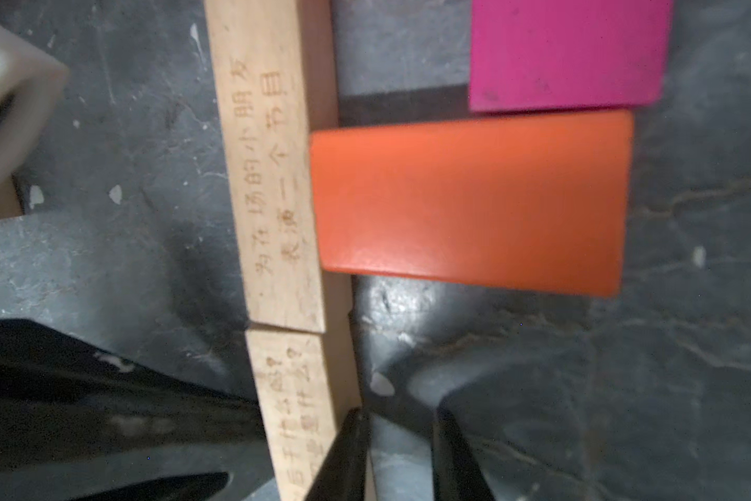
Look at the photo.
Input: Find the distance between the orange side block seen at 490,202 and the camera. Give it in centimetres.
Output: 6.4cm
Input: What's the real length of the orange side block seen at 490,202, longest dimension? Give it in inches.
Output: 2.4in
